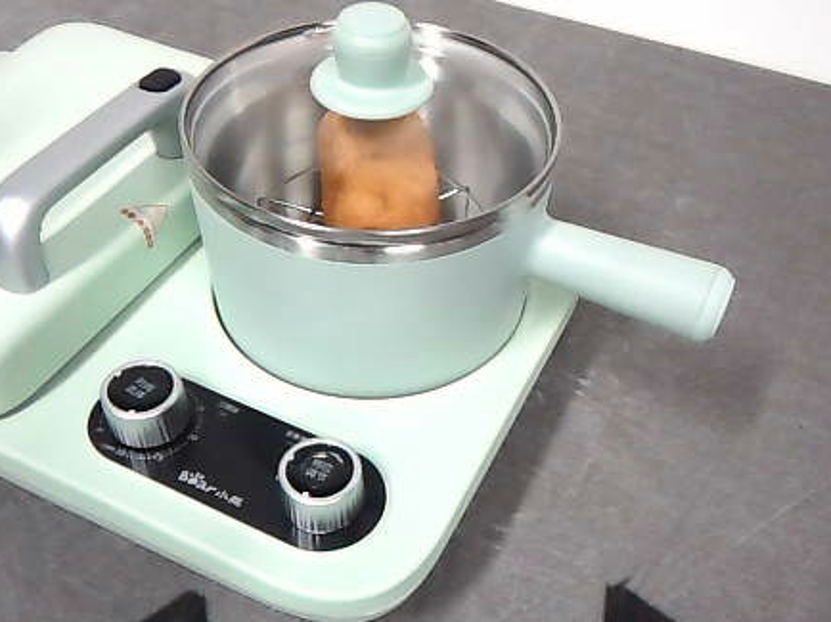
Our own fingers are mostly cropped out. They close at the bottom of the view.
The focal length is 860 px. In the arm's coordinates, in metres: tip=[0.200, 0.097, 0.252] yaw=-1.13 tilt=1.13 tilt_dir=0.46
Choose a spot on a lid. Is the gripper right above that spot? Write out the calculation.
Lid: at (372, 73)
Going straight down, the gripper lands: below the picture
Error right in the picture: about -0.016 m
Error up in the picture: about 0.257 m
Picture right, in the arm's axes = (cos(yaw), sin(yaw)) = (cos(-1.13), sin(-1.13)) = (0.427, -0.904)
Picture up, in the arm's axes = (-sin(yaw), cos(yaw)) = (0.904, 0.427)
Move = error right * picture right + error up * picture up = -0.016 * (0.427, -0.904) + 0.257 * (0.904, 0.427) = (0.225, 0.124) m
Target = tip + move = (0.200, 0.097) + (0.225, 0.124) = (0.425, 0.221) m
Distance to move = sqrt(0.225^2 + 0.124^2) = 0.257 m
Lined up (within 0.02 m)? 0.257 >= 0.02, so no
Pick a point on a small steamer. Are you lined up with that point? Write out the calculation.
Small steamer: at (360, 299)
Going straight down, the gripper lands: below the picture
Error right in the picture: about -0.022 m
Error up in the picture: about 0.200 m
Picture right, in the arm's axes = (cos(yaw), sin(yaw)) = (cos(-1.13), sin(-1.13)) = (0.427, -0.904)
Picture up, in the arm's axes = (-sin(yaw), cos(yaw)) = (0.904, 0.427)
Move = error right * picture right + error up * picture up = -0.022 * (0.427, -0.904) + 0.200 * (0.904, 0.427) = (0.171, 0.105) m
Target = tip + move = (0.200, 0.097) + (0.171, 0.105) = (0.371, 0.202) m
Distance to move = sqrt(0.171^2 + 0.105^2) = 0.201 m
Lined up (within 0.02 m)? 0.201 >= 0.02, so no
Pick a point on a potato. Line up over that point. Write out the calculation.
Potato: at (380, 173)
Going straight down, the gripper lands: below the picture
Error right in the picture: about -0.014 m
Error up in the picture: about 0.250 m
Picture right, in the arm's axes = (cos(yaw), sin(yaw)) = (cos(-1.13), sin(-1.13)) = (0.427, -0.904)
Picture up, in the arm's axes = (-sin(yaw), cos(yaw)) = (0.904, 0.427)
Move = error right * picture right + error up * picture up = -0.014 * (0.427, -0.904) + 0.250 * (0.904, 0.427) = (0.220, 0.119) m
Target = tip + move = (0.200, 0.097) + (0.220, 0.119) = (0.420, 0.216) m
Distance to move = sqrt(0.220^2 + 0.119^2) = 0.250 m
Already lined up (within 0.02 m)? 0.250 >= 0.02, so no
